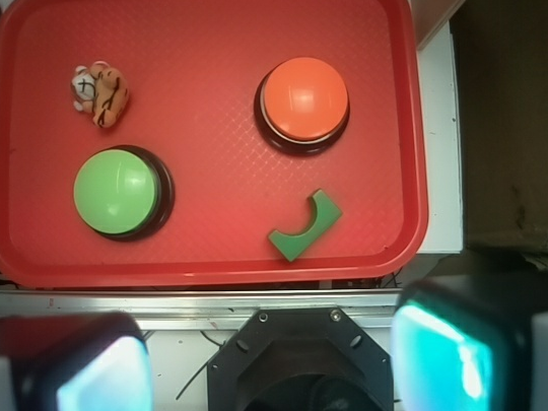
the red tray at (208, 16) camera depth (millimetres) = 318
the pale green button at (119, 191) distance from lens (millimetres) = 272
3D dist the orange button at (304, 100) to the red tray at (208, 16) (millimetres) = 133
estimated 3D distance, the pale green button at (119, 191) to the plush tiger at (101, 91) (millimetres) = 90
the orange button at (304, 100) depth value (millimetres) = 285
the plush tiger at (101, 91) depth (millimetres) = 283
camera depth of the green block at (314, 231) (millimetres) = 293
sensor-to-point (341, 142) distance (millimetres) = 315
